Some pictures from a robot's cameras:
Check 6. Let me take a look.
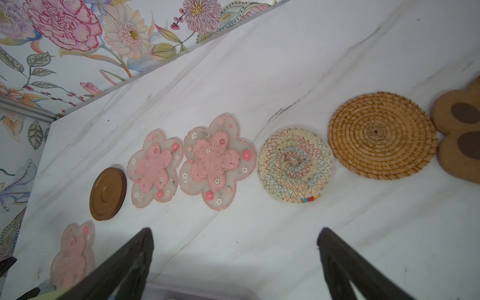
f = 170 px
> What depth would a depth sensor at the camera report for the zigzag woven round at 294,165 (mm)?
Roughly 240 millimetres from the viewpoint.
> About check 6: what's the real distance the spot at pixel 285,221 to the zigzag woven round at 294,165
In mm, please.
I'd say 73 millimetres.
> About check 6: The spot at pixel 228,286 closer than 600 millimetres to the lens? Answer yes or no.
yes
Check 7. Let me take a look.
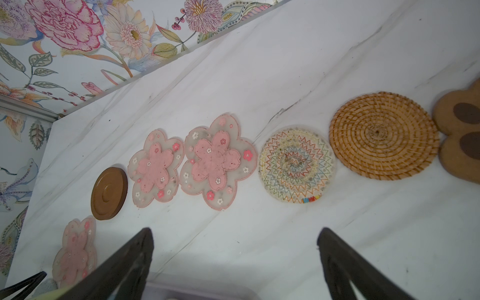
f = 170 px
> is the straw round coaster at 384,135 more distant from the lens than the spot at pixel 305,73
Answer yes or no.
no
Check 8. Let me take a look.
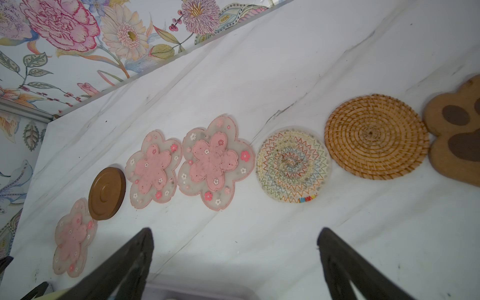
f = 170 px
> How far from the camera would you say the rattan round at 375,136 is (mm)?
215 millimetres from the camera.
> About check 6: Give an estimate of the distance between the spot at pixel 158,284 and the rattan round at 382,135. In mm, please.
Best guess: 390 millimetres.
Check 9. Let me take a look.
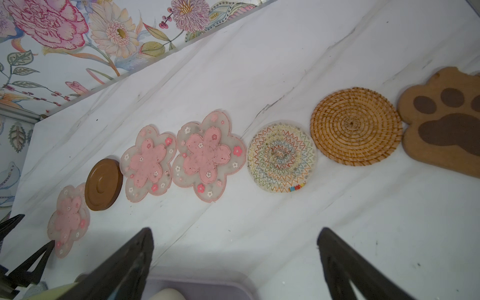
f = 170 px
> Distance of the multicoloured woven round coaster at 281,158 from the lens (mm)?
257 millimetres, roughly.
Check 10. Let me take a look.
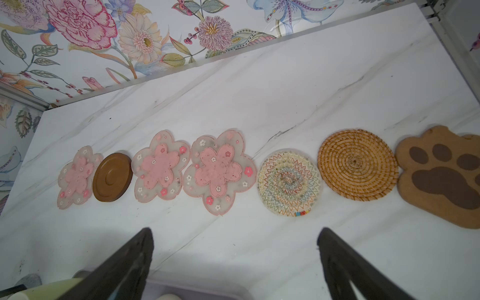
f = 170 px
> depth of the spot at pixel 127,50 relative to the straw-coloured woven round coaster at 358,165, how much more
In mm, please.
Roughly 200 millimetres.
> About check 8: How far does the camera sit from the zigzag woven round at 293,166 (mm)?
The camera is 244 millimetres from the zigzag woven round at 293,166.
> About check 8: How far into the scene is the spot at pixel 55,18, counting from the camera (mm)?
About 370 millimetres from the camera.
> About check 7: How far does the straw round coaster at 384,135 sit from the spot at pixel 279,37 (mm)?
The distance is about 232 millimetres.
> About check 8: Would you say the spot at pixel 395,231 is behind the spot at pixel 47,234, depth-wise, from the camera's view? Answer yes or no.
no
